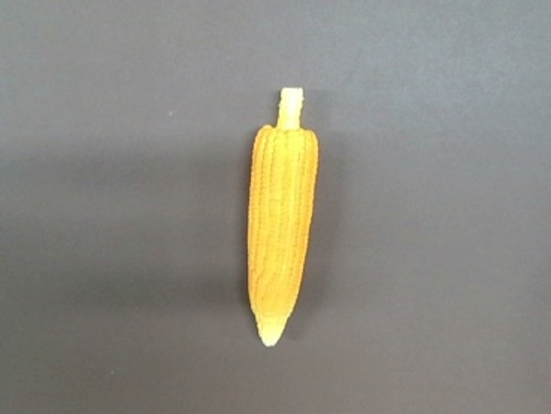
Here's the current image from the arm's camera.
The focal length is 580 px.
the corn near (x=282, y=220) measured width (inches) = 2.0
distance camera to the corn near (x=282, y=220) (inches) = 17.4
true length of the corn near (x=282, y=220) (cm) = 21.1
